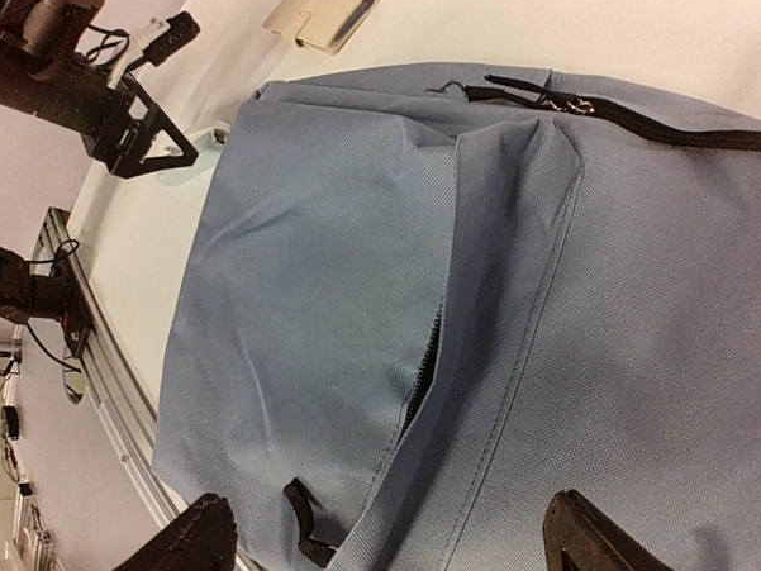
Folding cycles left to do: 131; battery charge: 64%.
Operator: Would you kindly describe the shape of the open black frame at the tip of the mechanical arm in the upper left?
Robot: The open frame is roughly triangular.
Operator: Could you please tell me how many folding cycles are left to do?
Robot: 131 cycles
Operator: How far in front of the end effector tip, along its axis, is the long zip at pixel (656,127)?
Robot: 119 mm.
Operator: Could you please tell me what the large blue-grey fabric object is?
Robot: It looks like a fabric bag, possibly a backpack.
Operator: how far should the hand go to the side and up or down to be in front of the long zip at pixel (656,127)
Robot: 117 mm to the right, 85 mm up.
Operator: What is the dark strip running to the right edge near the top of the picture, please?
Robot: A black zip
